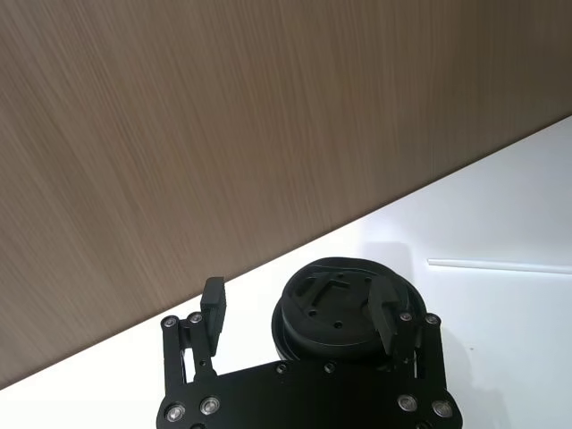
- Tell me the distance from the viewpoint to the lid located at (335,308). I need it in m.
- Roughly 0.198 metres from the viewpoint.
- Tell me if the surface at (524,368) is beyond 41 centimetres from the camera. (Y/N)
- N
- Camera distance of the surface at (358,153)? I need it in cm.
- About 44.5 centimetres.
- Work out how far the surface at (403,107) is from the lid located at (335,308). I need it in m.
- They're about 0.339 metres apart.
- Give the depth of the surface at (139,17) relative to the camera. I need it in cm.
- Around 29.4 centimetres.
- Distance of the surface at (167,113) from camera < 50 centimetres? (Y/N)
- Y
